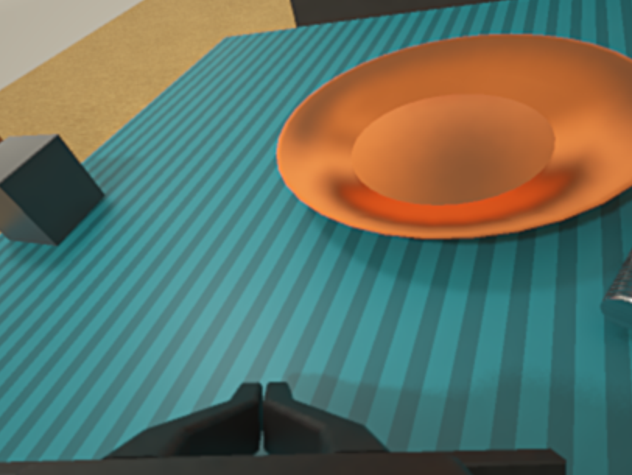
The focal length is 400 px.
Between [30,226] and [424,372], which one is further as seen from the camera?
[30,226]

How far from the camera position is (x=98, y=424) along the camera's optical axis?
165 mm

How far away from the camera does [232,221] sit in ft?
0.797

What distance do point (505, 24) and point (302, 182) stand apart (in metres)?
0.252

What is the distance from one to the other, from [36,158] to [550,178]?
29.7 cm

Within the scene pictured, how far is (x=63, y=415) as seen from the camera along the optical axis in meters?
0.172

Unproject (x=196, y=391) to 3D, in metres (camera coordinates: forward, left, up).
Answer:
(0.166, 0.051, -0.066)

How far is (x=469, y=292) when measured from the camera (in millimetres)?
172

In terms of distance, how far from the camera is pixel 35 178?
0.825 ft

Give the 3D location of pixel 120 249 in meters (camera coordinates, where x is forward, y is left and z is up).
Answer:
(0.249, 0.124, -0.008)

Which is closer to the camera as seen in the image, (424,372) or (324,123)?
(424,372)

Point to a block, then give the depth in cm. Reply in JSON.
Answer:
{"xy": [30, 189], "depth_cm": 24.9}

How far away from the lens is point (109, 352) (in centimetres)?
19.1

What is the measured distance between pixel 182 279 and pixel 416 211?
12.9cm

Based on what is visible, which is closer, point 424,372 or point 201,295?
point 424,372

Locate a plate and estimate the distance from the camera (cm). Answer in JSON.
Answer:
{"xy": [475, 136], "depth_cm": 24.1}

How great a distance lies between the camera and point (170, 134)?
0.350m

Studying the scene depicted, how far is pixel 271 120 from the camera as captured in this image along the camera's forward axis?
32.4 cm

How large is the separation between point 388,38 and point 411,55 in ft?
0.333
